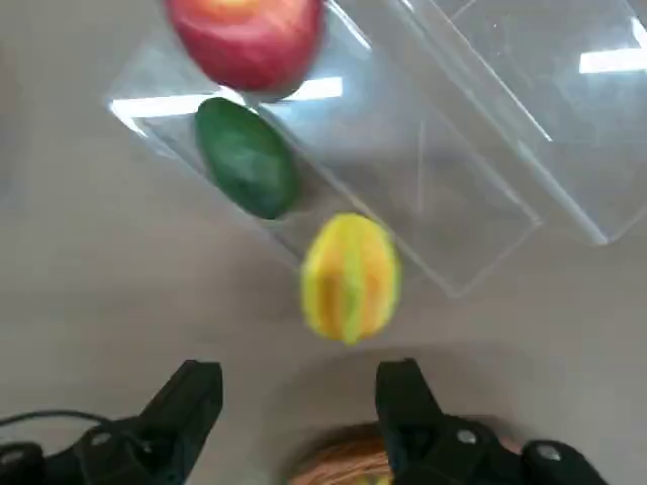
* **3D dist the spot at (477, 95) to the star fruit at (351, 276) (cm):** 19.5
* **3D dist the spot at (376, 203) to the spot at (392, 115) (cm):** 7.7
* **3D dist the spot at (129, 246) to the spot at (251, 454) (cm):** 26.6
* **3D dist the spot at (255, 329) to the spot at (15, 116) (cm):** 27.8
* **depth of the star fruit at (351, 276) (cm):** 27.9
* **the spot at (477, 95) depth (from camera) (cm):** 33.3
* **depth of the spot at (129, 246) (cm):** 36.2
* **depth of the spot at (376, 203) (cm):** 35.8
